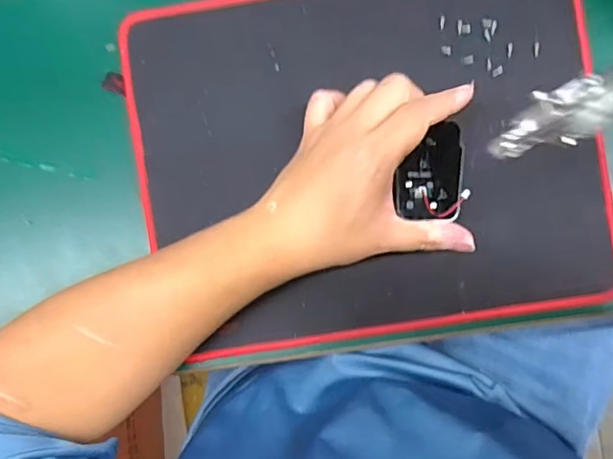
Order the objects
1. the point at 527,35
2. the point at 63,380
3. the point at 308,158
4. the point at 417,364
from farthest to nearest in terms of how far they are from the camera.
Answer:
the point at 417,364 → the point at 527,35 → the point at 308,158 → the point at 63,380

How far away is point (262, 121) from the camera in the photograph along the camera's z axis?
41.9cm

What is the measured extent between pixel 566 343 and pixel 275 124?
0.349 m

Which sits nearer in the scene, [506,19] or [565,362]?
[506,19]

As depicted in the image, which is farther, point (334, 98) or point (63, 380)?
point (334, 98)

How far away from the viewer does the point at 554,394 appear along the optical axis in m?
0.487

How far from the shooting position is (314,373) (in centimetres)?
43.9

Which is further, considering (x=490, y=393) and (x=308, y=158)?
(x=490, y=393)

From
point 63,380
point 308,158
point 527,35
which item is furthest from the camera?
point 527,35

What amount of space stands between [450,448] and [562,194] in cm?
21.4

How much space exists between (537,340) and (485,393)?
0.100 metres

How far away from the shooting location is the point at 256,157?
0.423m

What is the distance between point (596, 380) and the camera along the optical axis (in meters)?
0.483

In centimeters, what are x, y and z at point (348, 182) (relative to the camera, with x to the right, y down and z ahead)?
(2.5, -2.7, 31.9)

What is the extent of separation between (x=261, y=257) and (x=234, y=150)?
0.121 metres

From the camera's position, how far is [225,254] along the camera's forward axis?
33.2 cm

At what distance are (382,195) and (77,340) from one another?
213mm

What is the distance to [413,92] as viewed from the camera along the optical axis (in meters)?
0.343

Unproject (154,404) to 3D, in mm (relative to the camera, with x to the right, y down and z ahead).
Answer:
(-307, 353, 975)

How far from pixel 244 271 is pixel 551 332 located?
0.345 m

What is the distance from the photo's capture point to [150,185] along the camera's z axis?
39.5cm

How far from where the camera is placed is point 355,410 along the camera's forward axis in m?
0.393

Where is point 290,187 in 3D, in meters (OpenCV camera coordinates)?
(-0.011, -0.027, 0.343)
